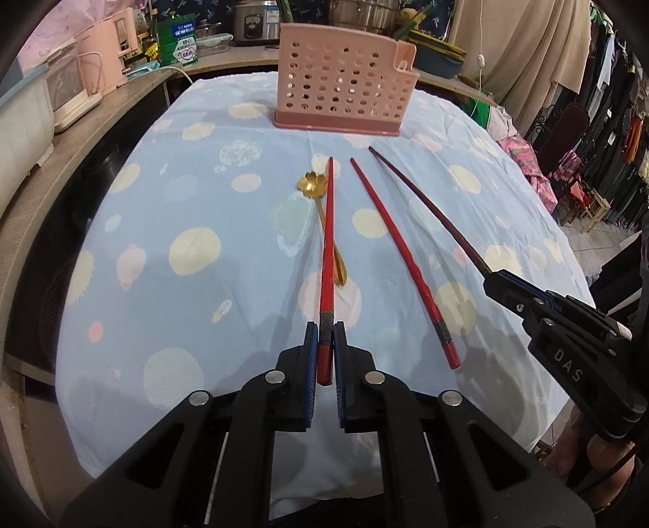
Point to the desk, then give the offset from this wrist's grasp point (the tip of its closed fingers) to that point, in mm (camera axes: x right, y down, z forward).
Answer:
[163, 227], offset (-148, -68, 62)

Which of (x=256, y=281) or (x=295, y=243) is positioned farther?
(x=295, y=243)

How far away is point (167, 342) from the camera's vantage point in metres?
0.144

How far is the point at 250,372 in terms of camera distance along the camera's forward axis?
145 millimetres

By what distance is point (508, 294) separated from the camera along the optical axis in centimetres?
13.4

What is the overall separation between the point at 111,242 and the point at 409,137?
0.402m

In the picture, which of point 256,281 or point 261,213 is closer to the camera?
point 256,281

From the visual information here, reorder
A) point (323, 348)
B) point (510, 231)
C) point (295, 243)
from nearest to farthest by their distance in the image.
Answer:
point (323, 348) → point (295, 243) → point (510, 231)

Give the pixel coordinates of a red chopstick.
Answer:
[329,244]

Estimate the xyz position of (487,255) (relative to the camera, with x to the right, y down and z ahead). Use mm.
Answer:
(172, -8, 224)

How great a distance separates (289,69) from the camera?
0.229m

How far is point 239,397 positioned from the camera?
6.4 centimetres

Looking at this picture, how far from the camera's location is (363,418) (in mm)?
63

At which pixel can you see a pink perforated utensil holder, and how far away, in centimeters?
(344, 97), 26.7 centimeters

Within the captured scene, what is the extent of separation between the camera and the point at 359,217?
0.225 metres

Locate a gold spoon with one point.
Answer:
[312, 185]

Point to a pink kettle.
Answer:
(109, 53)

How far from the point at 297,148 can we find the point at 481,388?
305mm

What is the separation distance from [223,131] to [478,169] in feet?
1.224

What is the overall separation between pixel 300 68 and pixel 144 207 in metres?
0.235

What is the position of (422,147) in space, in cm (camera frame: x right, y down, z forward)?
(14.0, -16.7, 31.3)

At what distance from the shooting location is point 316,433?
0.421 feet
